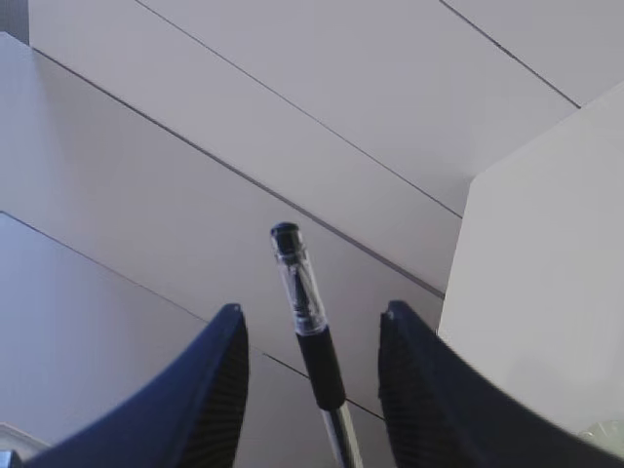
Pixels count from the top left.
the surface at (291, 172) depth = 1.40 meters
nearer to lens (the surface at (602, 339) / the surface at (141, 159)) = The surface at (602, 339)
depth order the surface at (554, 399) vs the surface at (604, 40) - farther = The surface at (604, 40)
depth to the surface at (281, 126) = 1.26 meters
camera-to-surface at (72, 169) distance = 1.37 meters
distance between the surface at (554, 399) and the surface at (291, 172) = 0.95 meters
